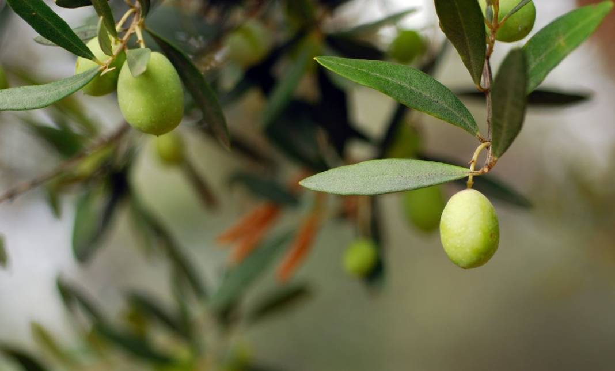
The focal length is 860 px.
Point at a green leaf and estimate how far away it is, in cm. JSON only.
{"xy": [383, 177], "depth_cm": 22.7}
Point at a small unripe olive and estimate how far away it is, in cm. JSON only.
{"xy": [152, 97], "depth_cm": 23.6}
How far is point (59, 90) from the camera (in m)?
0.232
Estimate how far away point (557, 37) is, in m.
0.237
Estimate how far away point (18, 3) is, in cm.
24.0
